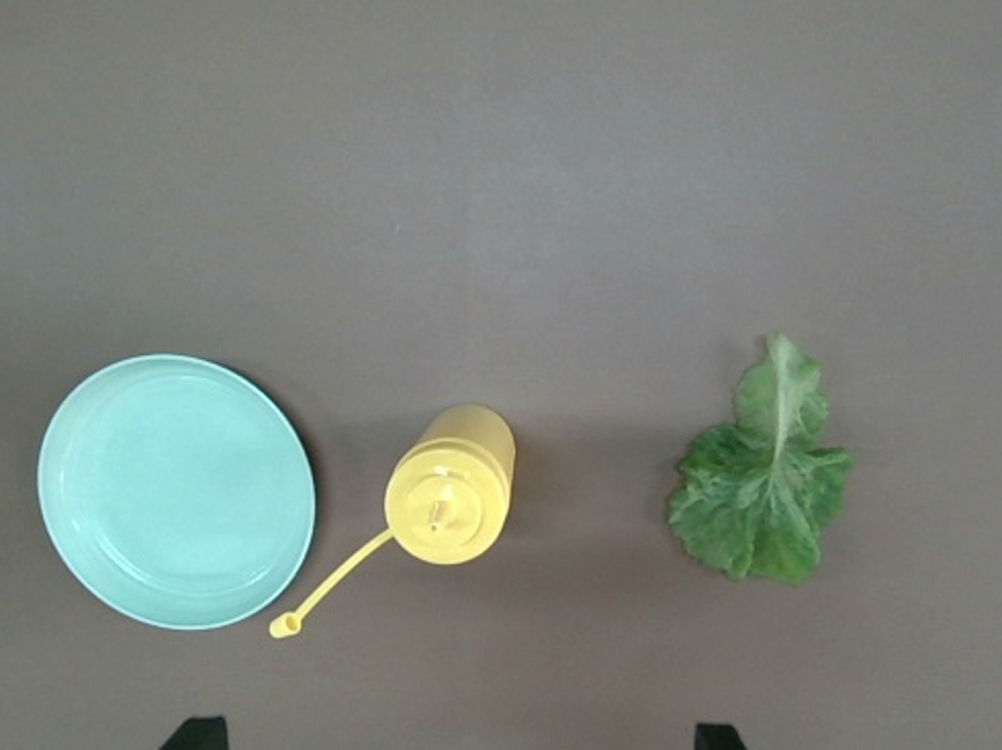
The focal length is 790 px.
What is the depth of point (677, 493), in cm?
55.5
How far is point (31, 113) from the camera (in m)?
0.531
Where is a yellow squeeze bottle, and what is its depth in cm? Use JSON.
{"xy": [450, 485], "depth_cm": 38.9}
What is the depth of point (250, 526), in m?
0.574
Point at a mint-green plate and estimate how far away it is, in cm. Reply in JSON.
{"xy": [178, 509], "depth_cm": 57.5}
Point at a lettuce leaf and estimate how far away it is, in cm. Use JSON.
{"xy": [755, 499], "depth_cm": 54.0}
